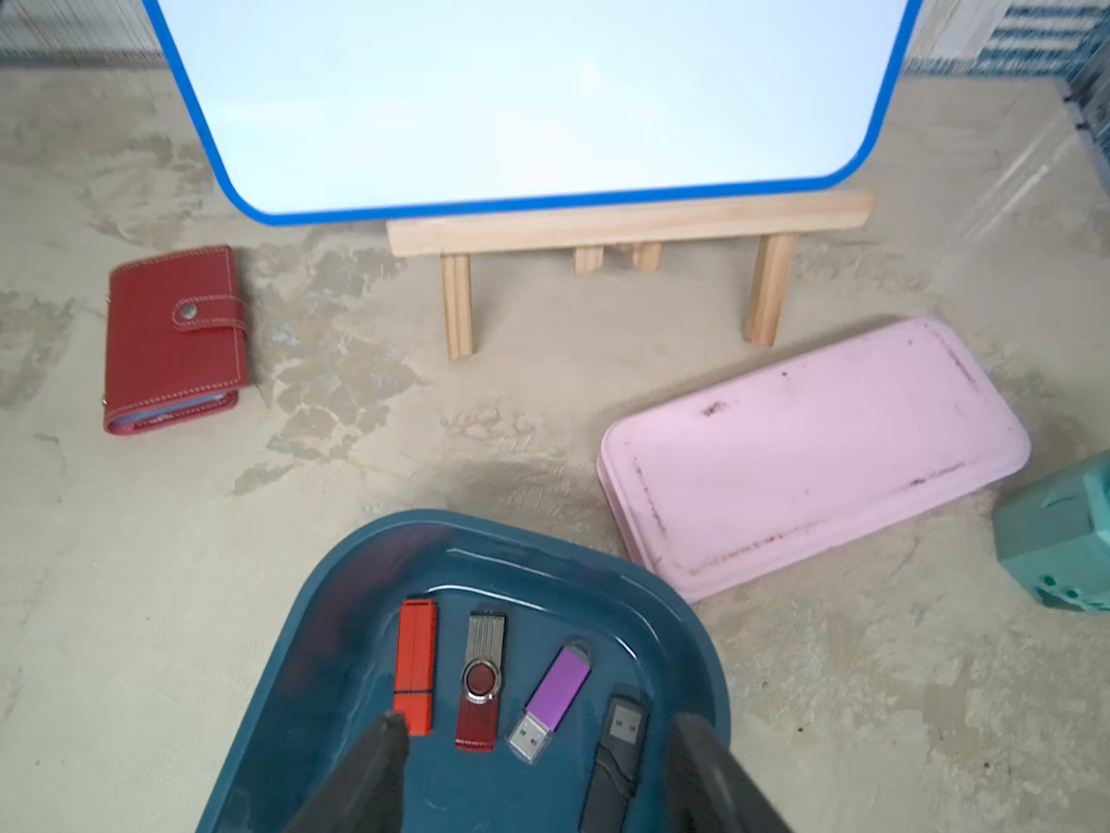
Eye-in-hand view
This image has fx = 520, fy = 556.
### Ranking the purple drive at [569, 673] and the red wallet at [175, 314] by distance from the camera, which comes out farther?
the red wallet

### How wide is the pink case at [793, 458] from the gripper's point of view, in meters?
0.090 m

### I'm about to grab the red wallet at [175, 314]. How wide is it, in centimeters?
8.2 cm

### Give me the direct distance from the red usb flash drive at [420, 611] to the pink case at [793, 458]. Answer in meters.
0.195 m

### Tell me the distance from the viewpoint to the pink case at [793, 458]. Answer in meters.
0.253 m

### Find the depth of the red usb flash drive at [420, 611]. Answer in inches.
9.9 in

